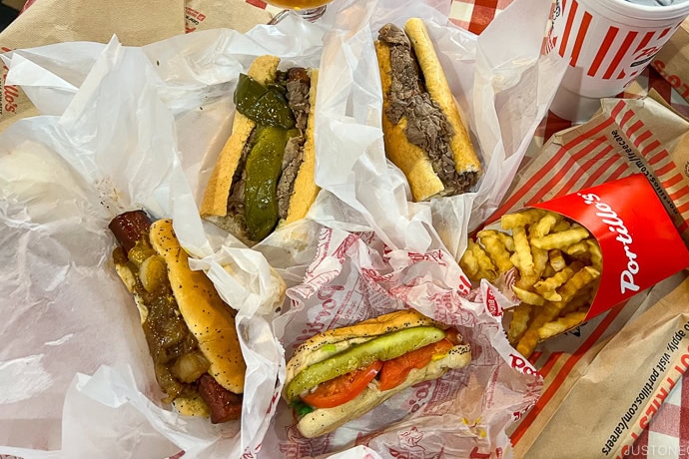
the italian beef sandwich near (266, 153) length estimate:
15.1 cm
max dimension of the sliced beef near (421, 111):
15.4 cm
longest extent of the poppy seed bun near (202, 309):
14.4 cm
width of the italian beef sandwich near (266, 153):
7.6 cm
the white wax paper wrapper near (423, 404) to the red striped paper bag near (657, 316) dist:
19.7 cm
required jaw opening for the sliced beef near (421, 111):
4.2 cm
